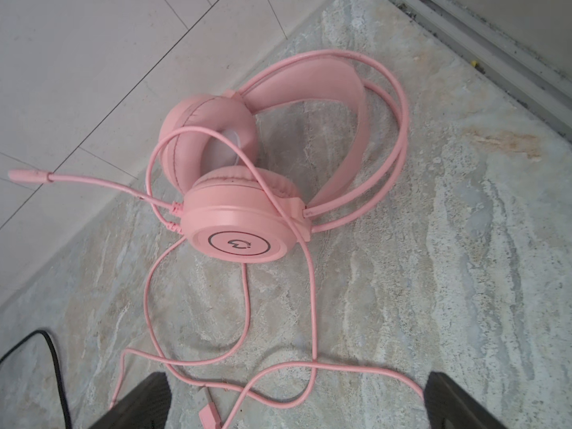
Input: Would the gripper have to move left or right to meet the pink headset at [232, 209]?
A) left
B) right
Output: A
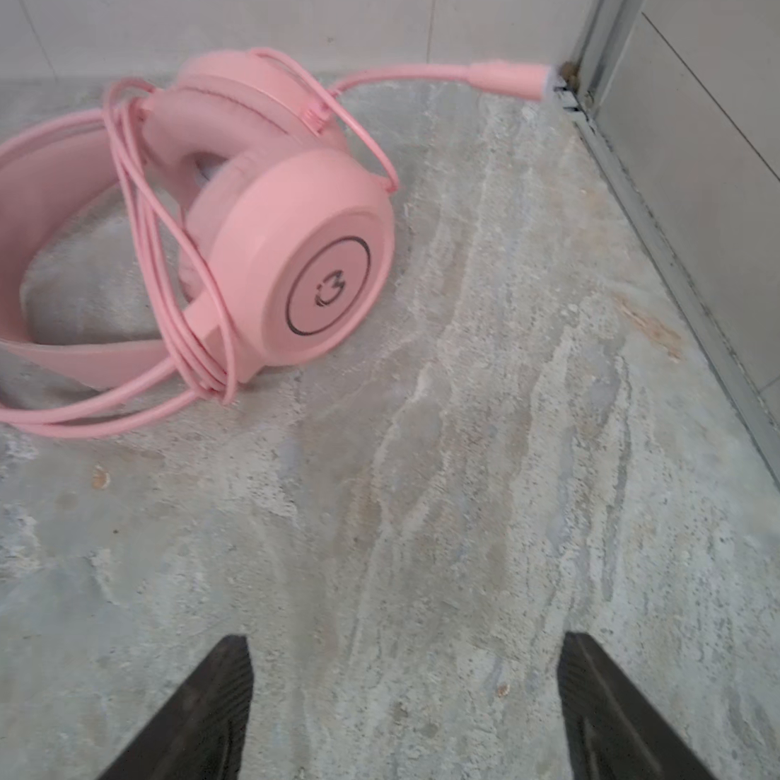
Input: Would the gripper have to move left or right to meet the all-pink over-ear headset at [307, 264]?
A) right
B) left
Output: B
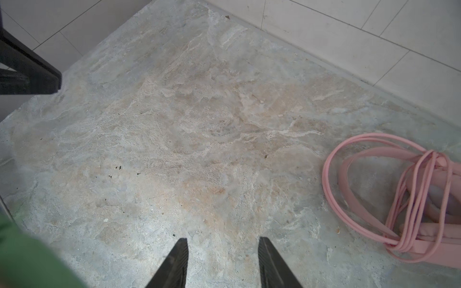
Input: Would the gripper have to move left or right to meet the pink headphones at [411, 199]?
A) left
B) right
Output: B
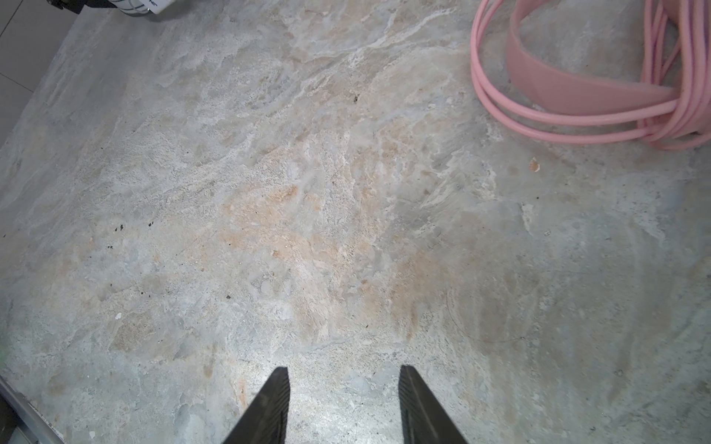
Input: Would the gripper have to move left or right to meet the pink headphones at [577, 88]?
A) right
B) left
Output: A
